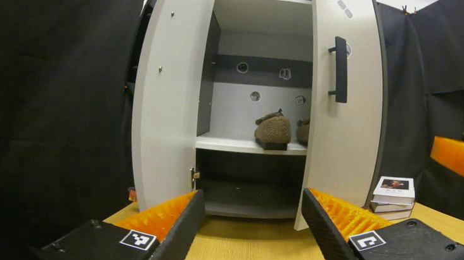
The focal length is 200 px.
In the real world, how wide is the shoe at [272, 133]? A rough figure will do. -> 8 centimeters or so.
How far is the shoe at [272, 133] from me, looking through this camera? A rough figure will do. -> 42 centimeters or so.
